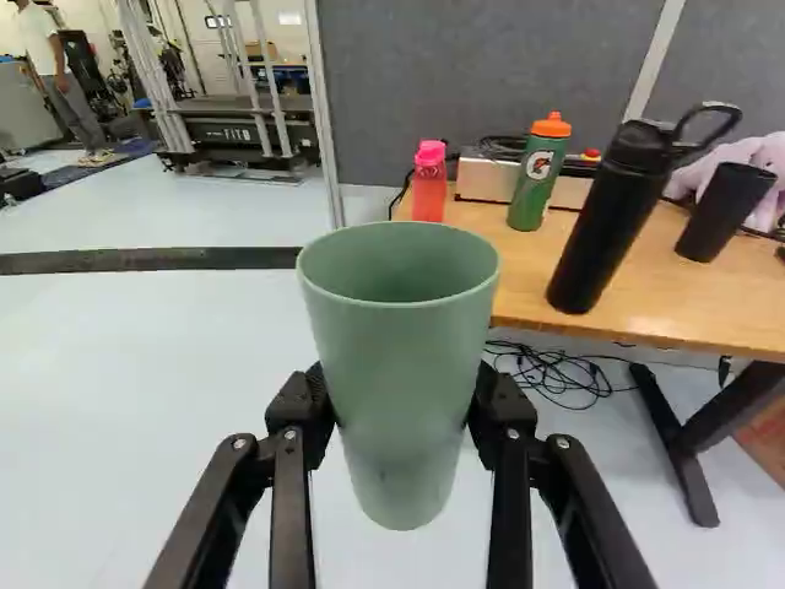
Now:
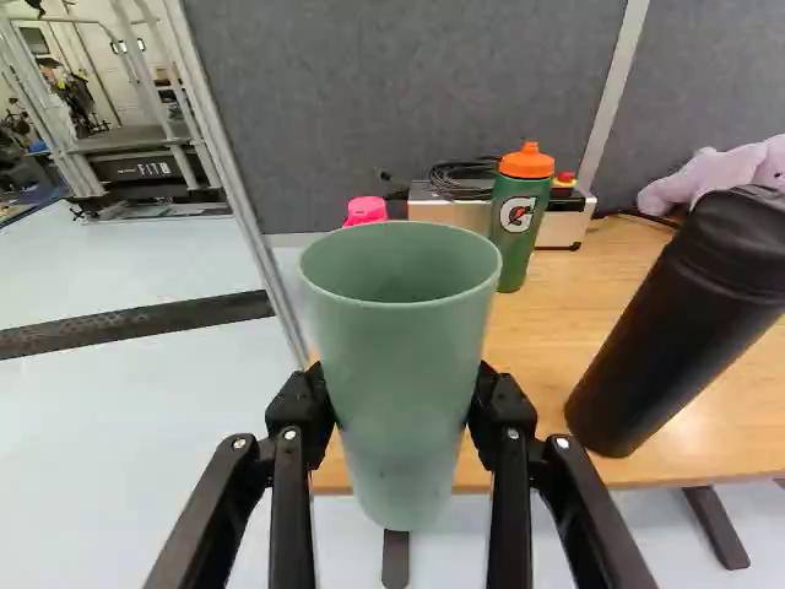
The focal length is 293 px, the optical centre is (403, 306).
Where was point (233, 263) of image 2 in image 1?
[296, 222]
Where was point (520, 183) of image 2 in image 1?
[544, 141]
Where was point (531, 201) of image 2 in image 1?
[550, 155]
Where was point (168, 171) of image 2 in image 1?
[249, 138]
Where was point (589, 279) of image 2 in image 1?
hidden
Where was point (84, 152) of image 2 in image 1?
[181, 112]
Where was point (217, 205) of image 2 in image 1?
[284, 173]
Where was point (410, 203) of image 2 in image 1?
[461, 159]
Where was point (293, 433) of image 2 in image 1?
on the gripper
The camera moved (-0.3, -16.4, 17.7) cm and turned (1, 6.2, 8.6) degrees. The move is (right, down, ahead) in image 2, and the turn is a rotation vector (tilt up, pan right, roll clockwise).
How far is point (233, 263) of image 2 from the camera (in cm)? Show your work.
Match in image 1: (296, 222)
Lens distortion: small
Corrected for the turn = (296, 222) rotated by (-1, -6.2, -8.6) degrees = (247, 244)
Disparity in y = 244 - 263 = -19 px
Pixels from centre = 244 - 306 = -62 px
Depth = (focal length * move down - pixels from centre * move ahead) / disparity = (293 * (-16.4) - (-62) * 17.7) / (-19) = (-4805.2 - (-1097.4)) / (-19) = -3707.8 / (-19) = 195.1 cm
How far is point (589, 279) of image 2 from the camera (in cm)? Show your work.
Match in image 1: hidden, so can't triangulate
Depth ~ 51.5 cm
